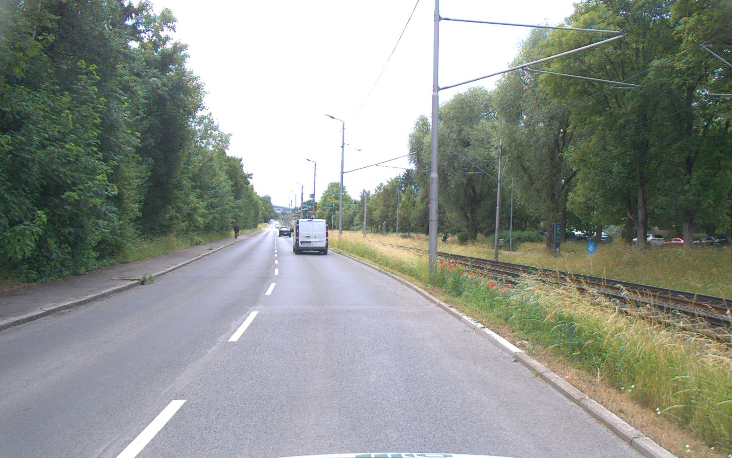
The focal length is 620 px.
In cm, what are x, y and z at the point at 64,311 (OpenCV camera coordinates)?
(-563, 151, 1126)

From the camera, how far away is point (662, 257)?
31.4 metres

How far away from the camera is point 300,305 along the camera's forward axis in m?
12.4

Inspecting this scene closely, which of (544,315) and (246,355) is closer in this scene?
(246,355)

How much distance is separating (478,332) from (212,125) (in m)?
59.3

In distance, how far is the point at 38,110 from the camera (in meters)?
13.3

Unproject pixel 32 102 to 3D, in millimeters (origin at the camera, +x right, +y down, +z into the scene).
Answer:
(-8219, -2829, 14926)

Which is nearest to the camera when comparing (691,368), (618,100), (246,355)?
(691,368)

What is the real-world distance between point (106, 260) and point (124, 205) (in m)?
2.05

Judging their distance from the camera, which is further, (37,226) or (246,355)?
(37,226)

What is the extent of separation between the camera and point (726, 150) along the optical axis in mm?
29923

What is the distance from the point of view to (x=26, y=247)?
1214cm

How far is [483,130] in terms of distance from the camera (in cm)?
6689

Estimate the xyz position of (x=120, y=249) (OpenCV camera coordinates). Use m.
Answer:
(-9.50, 0.87, 23.23)

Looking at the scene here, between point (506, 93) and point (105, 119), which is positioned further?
point (506, 93)

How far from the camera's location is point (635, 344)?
6197 mm

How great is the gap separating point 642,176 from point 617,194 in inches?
65.0

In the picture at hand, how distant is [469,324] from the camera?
9.84m

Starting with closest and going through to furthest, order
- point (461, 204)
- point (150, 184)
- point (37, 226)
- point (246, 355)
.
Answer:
point (246, 355), point (37, 226), point (150, 184), point (461, 204)

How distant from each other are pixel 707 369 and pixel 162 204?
105 feet

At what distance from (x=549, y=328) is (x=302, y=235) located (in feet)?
85.4

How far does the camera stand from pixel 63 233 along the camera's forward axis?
1543 cm

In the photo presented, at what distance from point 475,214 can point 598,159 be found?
38552mm
